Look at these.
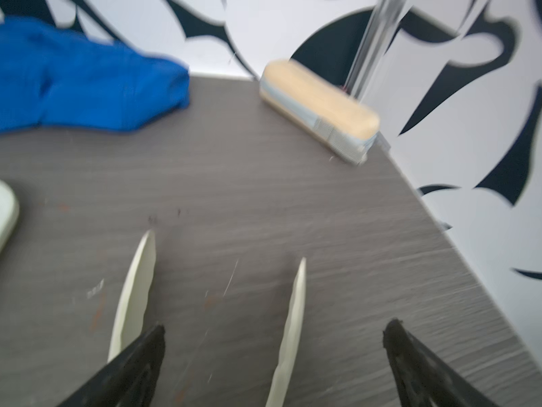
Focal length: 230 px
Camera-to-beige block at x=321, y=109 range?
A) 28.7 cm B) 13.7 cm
A
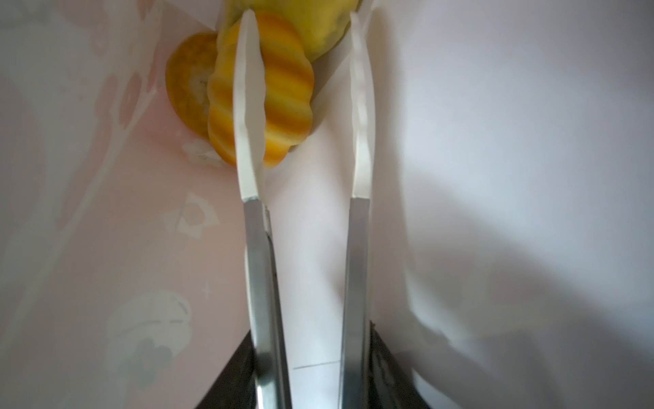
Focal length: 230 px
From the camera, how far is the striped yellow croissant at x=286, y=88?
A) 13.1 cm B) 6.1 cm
A
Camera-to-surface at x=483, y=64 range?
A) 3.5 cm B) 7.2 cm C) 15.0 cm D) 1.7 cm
B
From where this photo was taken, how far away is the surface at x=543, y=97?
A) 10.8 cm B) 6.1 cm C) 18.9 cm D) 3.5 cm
B
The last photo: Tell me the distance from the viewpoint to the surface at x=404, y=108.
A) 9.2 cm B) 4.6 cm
A
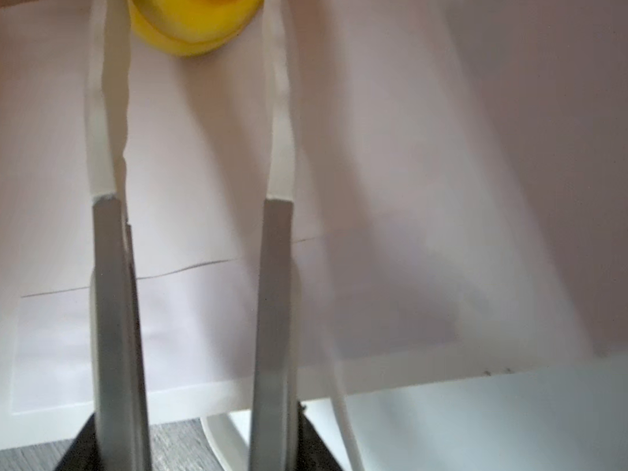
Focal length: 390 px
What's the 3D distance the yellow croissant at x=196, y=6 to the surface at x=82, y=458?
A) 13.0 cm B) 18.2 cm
A
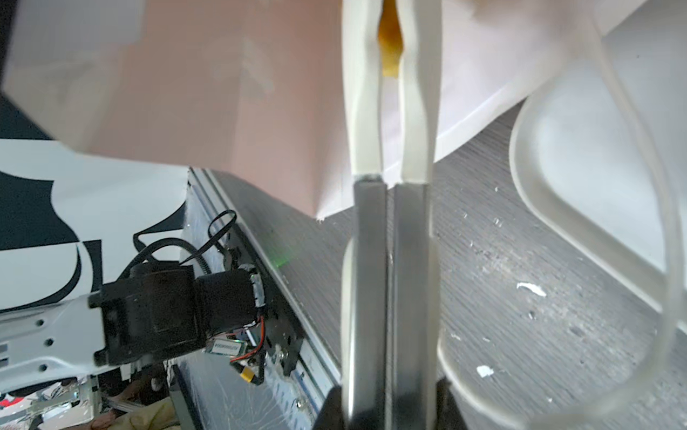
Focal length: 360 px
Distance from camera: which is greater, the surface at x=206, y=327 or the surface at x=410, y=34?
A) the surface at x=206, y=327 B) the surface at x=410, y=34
A
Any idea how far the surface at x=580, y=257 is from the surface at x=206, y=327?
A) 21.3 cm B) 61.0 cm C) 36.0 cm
C
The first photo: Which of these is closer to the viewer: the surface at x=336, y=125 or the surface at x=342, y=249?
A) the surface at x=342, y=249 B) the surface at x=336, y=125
A
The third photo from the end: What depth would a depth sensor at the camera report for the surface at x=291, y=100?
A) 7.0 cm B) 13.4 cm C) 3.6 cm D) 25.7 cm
B
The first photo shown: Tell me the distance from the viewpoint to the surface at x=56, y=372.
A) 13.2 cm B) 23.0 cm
A
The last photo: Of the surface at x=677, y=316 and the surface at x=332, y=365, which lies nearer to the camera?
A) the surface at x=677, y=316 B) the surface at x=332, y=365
A
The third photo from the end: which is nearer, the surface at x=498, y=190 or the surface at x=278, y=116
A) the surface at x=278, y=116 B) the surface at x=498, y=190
B
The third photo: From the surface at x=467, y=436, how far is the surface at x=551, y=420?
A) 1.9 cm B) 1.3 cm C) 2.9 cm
C
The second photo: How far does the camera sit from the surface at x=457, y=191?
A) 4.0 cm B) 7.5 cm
B
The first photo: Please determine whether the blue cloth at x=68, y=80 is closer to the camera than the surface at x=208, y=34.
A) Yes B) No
A
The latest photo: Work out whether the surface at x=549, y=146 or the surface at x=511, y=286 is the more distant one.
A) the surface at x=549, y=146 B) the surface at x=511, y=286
B
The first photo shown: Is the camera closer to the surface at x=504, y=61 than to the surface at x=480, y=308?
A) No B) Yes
A
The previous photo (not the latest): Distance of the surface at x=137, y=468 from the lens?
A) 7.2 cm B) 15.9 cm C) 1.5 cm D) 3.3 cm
A
